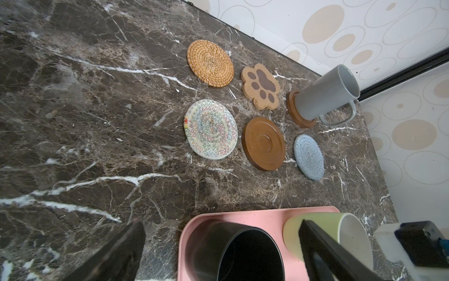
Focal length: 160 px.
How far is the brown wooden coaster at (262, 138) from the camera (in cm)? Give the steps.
Actual span ~ 10.7 cm
Edges: (251, 120), (277, 168)
Span in pixels = sqrt((277 - 251)**2 + (168 - 120)**2) = 55 px
Distance = focal length * actual span / span in pixels = 160 * 10.7 / 55 = 31.1 cm
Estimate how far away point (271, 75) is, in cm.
41.4
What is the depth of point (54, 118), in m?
0.19
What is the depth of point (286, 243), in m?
0.28
